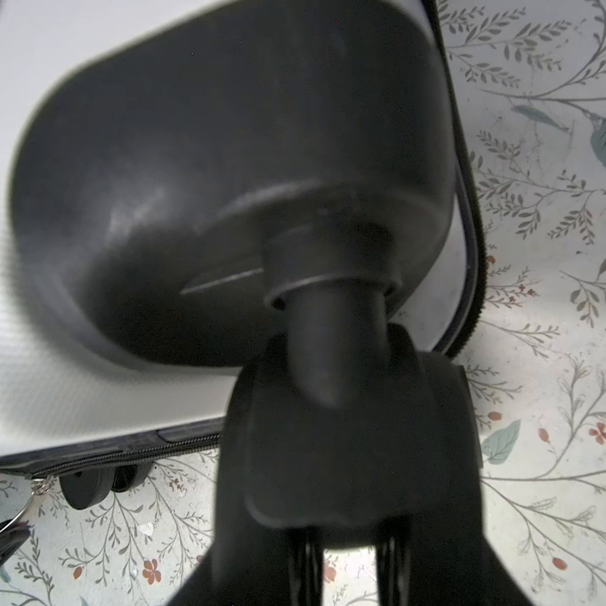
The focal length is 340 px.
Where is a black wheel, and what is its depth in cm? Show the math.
Pixel: (87, 487)
Edges: (64, 495), (113, 481)
Size in the image = √((113 - 64)² + (495 - 481)²) = 51 px
Physical size ≈ 4.5 cm
Depth = focal length × physical size / size in the image = 340 × 4.5 / 51 = 30.0 cm
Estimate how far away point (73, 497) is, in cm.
28.3
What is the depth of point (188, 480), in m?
0.284
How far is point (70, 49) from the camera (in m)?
0.062
